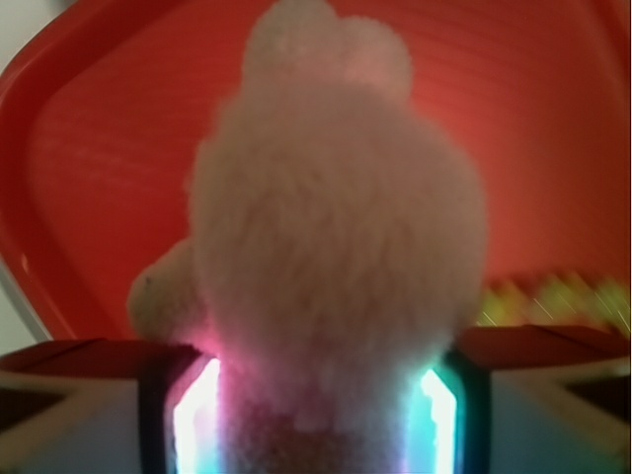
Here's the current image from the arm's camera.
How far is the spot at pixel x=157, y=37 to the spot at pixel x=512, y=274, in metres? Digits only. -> 0.224
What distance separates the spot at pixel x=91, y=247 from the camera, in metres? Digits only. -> 0.165
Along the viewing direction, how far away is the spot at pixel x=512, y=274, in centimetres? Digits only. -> 17.9
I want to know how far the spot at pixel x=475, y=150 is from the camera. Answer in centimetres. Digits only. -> 16.6
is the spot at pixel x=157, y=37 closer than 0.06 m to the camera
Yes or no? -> No
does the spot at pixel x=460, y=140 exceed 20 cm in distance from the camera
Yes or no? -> No
